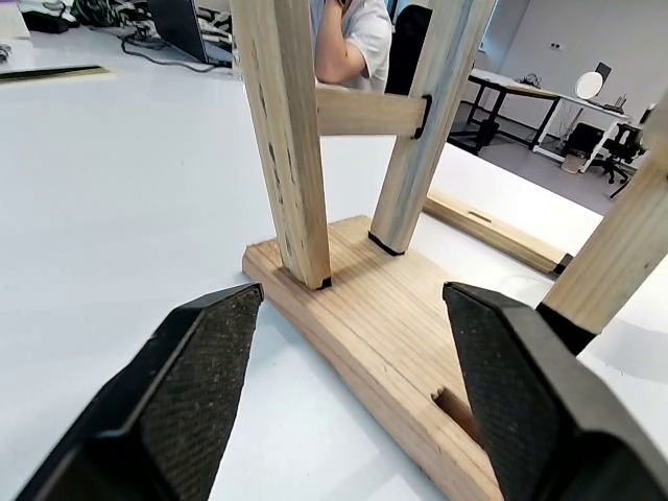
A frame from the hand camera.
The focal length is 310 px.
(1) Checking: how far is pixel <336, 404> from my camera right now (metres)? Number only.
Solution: 0.188
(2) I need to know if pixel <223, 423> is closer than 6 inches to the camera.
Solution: yes
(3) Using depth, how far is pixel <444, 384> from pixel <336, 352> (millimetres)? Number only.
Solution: 63
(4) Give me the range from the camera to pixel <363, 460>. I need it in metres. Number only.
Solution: 0.167
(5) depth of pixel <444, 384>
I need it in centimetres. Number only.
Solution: 17.6
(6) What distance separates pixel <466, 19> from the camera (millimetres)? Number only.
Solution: 191
